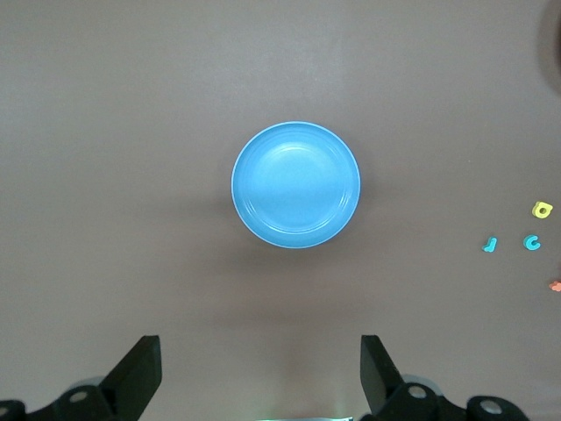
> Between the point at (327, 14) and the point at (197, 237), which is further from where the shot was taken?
The point at (197, 237) sits farther back.
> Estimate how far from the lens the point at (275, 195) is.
It's roughly 542 mm from the lens.
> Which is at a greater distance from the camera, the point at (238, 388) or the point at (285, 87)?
The farther one is the point at (238, 388).
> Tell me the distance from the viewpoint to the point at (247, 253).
571 mm or so.
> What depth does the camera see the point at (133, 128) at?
It's 520 mm away.
